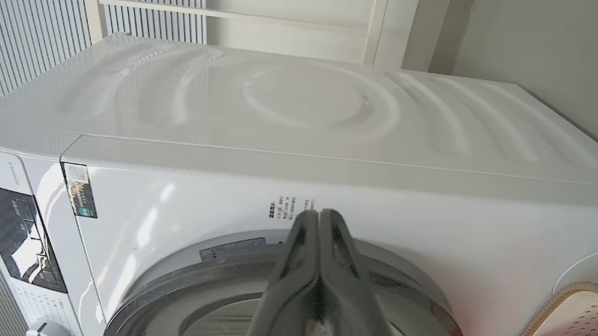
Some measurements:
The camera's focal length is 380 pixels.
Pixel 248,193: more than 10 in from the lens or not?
Yes.

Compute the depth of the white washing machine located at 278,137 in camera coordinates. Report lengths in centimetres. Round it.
45

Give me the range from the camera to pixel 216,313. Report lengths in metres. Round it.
0.48

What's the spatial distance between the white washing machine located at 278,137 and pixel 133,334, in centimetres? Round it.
29

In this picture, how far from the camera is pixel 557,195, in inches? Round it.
16

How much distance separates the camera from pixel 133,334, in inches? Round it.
18

